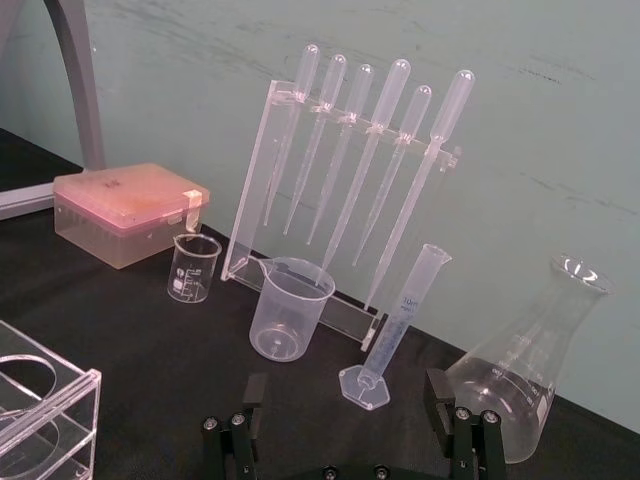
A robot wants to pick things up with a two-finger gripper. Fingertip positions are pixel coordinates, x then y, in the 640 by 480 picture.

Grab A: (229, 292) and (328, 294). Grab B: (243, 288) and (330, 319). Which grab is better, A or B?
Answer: B

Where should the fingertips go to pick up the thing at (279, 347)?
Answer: [[238, 287], [335, 321]]

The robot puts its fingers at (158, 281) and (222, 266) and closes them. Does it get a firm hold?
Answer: No

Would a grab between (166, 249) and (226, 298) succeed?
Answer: Yes

